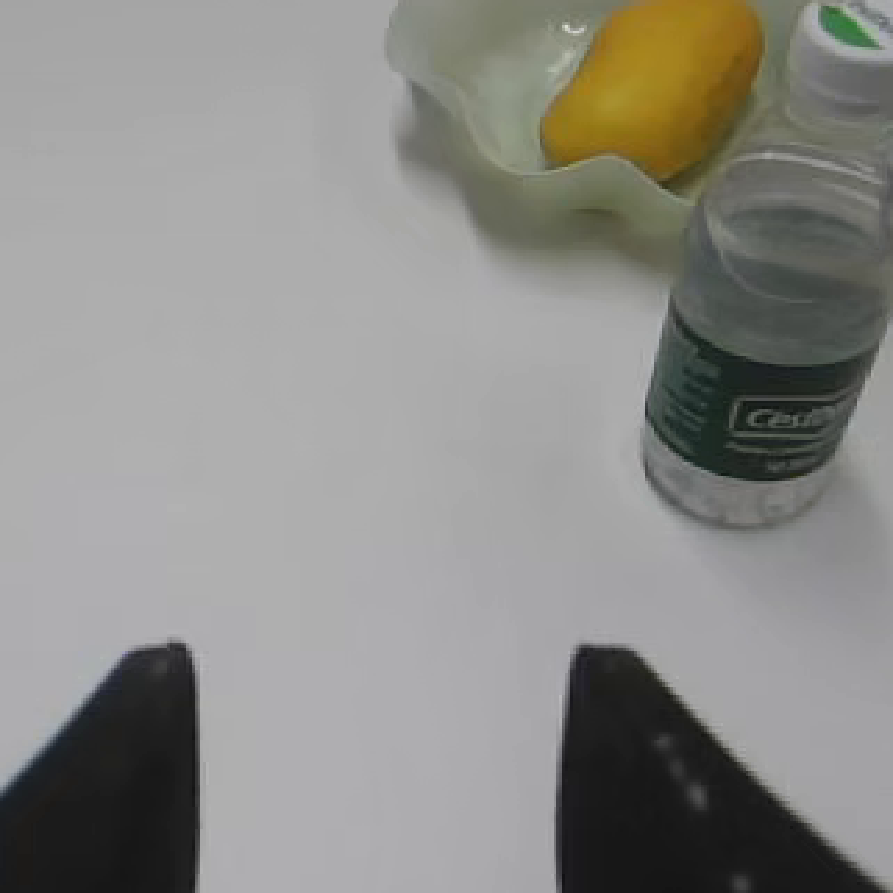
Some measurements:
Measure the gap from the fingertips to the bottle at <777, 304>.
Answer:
Close to 10.8 inches.
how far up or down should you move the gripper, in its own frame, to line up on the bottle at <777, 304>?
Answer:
You'd move 1.6 inches down.
